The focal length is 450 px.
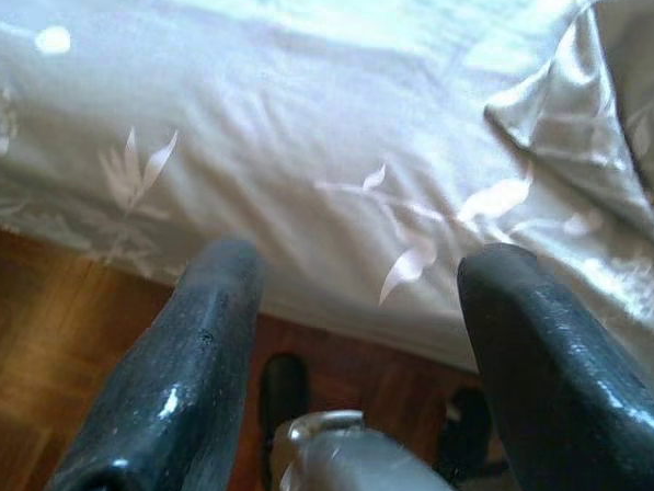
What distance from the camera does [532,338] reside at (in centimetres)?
6.9

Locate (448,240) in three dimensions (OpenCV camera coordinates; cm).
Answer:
(8.0, -0.3, 29.1)

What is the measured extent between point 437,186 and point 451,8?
0.442 feet

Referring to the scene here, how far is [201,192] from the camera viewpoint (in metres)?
0.29

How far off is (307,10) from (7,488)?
0.76 meters

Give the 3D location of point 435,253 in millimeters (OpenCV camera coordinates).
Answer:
(72, 5, 293)

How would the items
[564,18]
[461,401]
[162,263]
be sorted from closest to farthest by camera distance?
[564,18] < [162,263] < [461,401]

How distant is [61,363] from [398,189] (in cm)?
60.9

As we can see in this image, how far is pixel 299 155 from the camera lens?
0.935 feet

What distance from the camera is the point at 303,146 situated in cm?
28.6

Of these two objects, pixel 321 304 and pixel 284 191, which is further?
pixel 321 304

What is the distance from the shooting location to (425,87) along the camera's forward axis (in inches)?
11.85

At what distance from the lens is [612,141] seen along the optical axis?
0.27 meters

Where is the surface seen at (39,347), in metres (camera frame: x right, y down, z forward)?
(-0.427, 0.152, 0.654)

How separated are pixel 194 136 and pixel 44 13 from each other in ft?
0.41

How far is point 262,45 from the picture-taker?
0.29m

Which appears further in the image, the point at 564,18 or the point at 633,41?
the point at 564,18

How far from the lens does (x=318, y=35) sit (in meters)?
0.30

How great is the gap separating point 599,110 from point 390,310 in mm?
184

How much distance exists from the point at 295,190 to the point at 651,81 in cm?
23.3

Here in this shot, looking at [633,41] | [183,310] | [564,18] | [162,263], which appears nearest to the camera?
[183,310]

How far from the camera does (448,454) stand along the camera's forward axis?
66.6cm

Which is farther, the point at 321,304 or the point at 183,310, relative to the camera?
the point at 321,304
